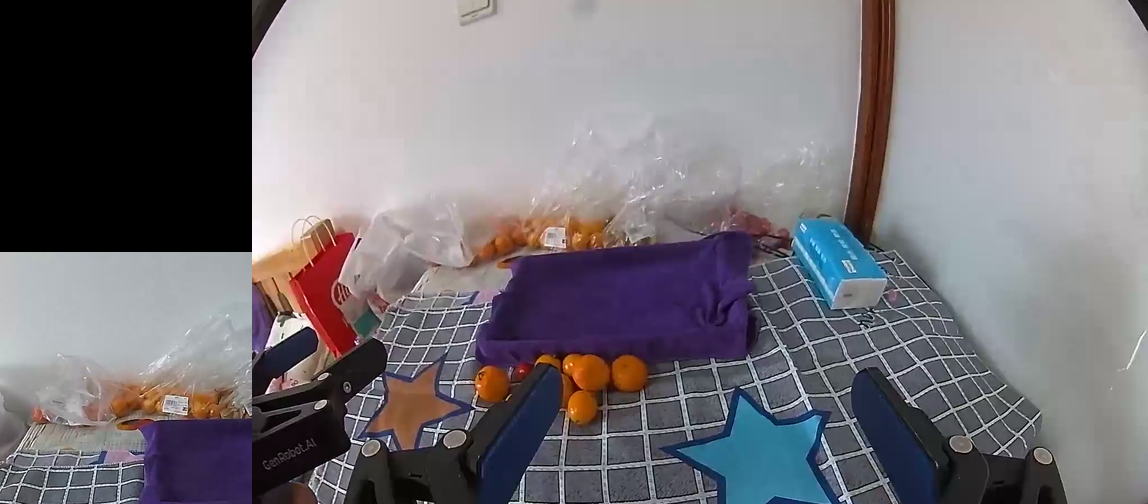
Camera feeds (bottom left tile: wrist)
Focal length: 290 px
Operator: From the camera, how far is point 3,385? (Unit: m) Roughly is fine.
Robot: Around 0.74 m.
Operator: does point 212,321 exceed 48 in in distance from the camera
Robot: No.
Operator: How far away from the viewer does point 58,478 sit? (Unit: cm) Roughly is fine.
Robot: Around 45 cm.
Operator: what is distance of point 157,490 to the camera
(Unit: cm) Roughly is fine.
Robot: Around 35 cm.
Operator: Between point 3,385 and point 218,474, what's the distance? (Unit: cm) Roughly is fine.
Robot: Around 60 cm.
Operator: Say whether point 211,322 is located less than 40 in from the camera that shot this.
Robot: Yes.
